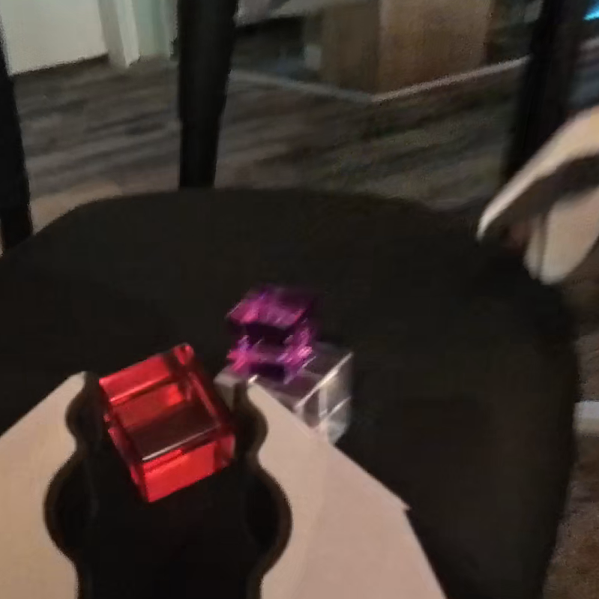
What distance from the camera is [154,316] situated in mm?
364

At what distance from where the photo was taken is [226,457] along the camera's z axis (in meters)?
0.14

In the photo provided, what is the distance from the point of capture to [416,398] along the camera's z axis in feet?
0.95

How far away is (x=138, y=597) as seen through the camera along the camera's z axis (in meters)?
0.18

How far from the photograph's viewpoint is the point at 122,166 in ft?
8.16

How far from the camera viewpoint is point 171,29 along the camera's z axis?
5.28 meters

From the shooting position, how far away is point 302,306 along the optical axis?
232mm

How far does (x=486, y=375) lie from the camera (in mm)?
312
